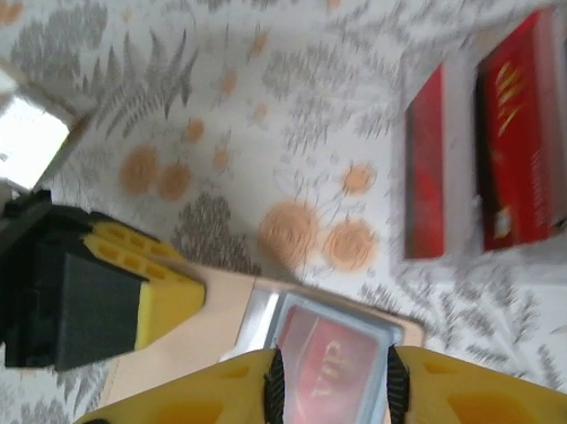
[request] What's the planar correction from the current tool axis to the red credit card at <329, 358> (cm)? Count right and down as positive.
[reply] -0.1, 10.0
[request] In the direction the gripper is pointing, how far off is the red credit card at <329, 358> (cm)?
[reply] 10.3
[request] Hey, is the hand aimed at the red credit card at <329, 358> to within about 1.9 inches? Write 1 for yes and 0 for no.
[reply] 0
